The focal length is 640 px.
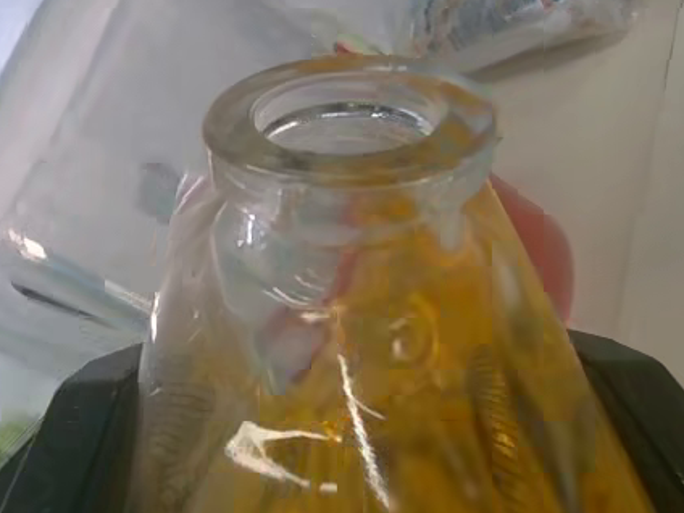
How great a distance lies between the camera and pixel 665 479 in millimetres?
66

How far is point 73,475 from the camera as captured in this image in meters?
0.061

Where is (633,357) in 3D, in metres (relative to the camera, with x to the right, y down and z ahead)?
(0.036, 0.012, 0.081)

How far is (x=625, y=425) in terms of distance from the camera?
0.072 metres

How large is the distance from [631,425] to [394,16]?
530 millimetres

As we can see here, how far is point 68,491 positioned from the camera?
59mm

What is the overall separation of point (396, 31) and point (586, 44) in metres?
0.188

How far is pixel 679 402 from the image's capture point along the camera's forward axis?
0.074 metres

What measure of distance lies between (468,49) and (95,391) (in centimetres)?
45.2

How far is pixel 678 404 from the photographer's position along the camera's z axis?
0.074m

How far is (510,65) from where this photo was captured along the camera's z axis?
0.479m

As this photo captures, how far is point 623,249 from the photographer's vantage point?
30.2 cm

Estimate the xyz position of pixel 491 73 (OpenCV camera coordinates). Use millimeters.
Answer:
(111, -138, 500)

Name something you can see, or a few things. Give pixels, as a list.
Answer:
- bottle (383,439)
